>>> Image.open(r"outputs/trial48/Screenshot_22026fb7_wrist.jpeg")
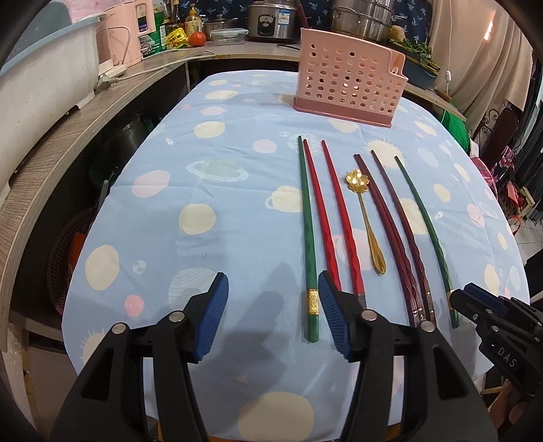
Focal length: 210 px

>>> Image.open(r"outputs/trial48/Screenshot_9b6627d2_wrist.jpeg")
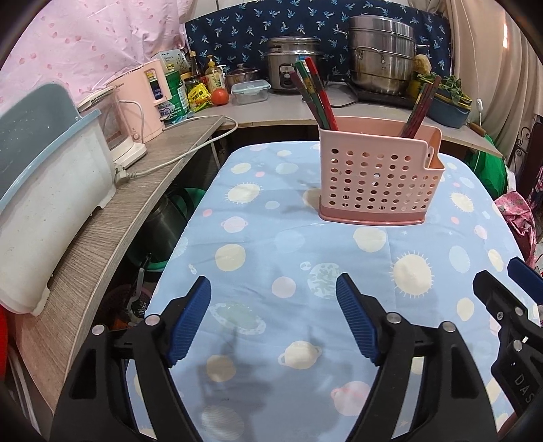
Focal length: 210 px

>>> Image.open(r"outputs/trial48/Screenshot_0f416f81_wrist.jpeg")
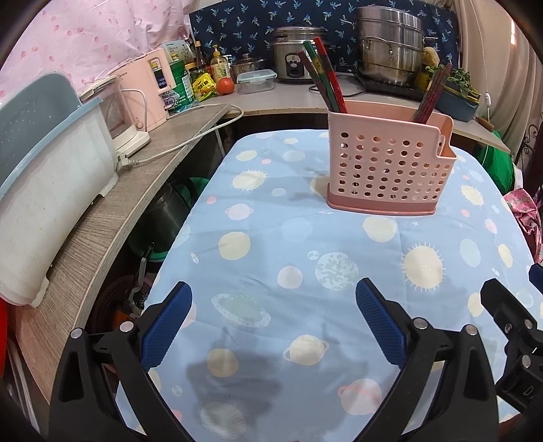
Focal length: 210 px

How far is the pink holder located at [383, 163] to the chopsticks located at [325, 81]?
Best guess: 121 mm.
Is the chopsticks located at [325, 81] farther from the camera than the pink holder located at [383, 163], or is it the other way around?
The pink holder, it's more distant.
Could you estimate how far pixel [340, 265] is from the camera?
Its depth is about 241 mm.
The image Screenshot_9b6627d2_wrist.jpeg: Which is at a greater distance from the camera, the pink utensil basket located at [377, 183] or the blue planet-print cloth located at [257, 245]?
the blue planet-print cloth
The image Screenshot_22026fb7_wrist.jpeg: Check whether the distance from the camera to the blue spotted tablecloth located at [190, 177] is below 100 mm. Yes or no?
no
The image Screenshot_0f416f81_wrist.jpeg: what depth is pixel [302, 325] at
200 mm, roughly.
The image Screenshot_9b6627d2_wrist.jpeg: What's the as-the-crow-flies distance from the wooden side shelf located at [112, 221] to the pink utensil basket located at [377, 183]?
Around 423 mm.
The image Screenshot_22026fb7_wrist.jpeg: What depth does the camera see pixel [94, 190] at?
I'd say 405 mm.
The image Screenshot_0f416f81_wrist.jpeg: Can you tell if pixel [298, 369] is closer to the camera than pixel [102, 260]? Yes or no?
yes
